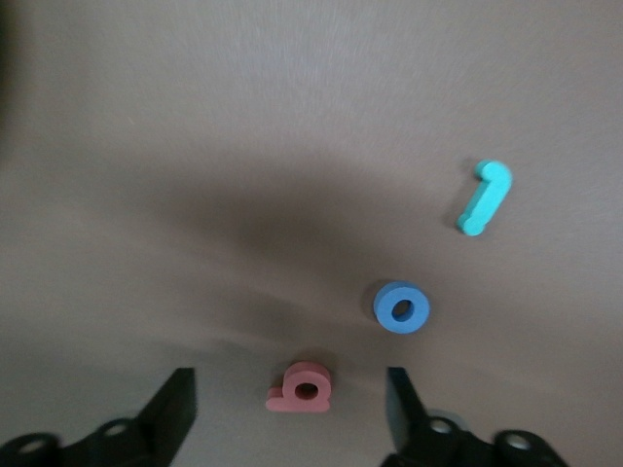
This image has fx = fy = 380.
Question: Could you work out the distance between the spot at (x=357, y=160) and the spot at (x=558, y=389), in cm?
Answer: Around 16.5cm.

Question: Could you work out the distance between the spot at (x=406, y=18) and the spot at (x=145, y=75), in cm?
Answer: Around 10.7cm.

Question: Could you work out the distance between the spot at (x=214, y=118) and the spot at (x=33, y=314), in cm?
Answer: Around 12.9cm.

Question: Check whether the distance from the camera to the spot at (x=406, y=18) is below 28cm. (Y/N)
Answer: Y.

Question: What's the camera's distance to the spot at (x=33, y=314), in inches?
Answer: Around 7.0in.

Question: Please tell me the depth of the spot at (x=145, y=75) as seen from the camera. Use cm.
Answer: Around 15.1cm.

